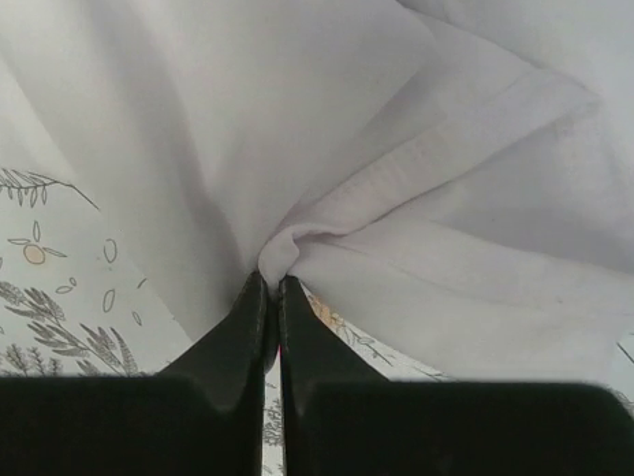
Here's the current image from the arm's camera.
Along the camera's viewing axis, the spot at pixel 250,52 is 160 mm out.
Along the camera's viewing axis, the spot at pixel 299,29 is 156 mm out.
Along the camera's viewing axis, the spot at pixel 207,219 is 177 mm out.
